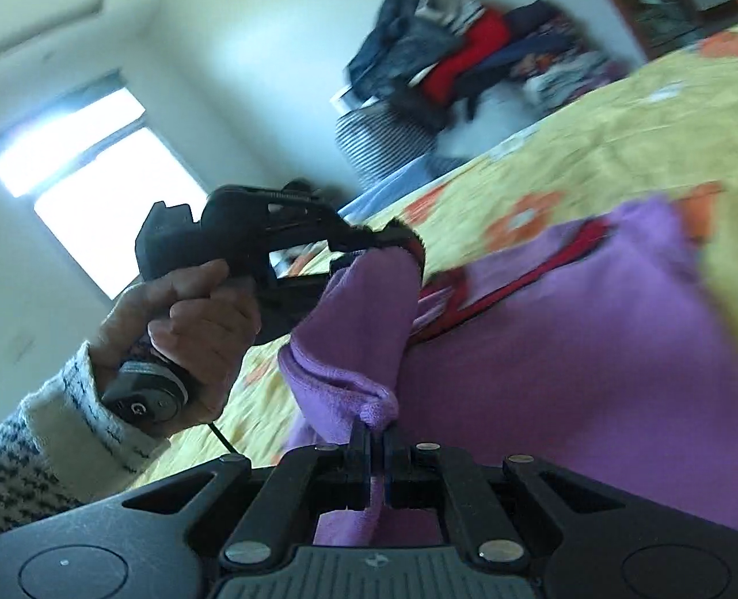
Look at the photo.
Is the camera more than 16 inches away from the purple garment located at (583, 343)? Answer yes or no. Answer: No
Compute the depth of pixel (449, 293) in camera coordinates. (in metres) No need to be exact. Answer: Approximately 0.39 metres.
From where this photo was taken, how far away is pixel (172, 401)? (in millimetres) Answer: Roughly 195 millimetres.
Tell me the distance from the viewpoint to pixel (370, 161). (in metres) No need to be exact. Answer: Somewhere near 2.08 metres.
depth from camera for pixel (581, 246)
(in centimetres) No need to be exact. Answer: About 28 centimetres.
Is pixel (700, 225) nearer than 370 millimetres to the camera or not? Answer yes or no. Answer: Yes
